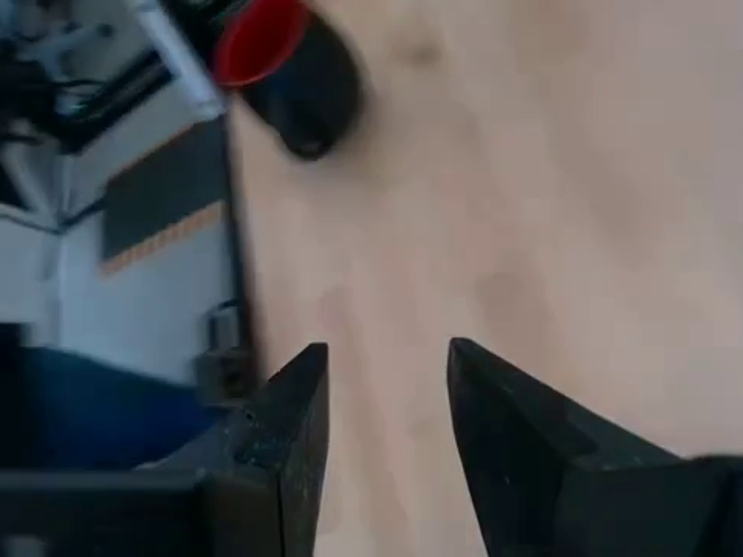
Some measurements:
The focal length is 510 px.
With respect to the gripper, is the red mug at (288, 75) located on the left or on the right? left
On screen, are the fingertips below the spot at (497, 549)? no
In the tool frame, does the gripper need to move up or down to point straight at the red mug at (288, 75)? up
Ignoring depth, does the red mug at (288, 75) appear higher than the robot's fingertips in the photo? yes
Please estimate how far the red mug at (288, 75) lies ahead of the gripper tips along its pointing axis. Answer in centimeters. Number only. 31.2
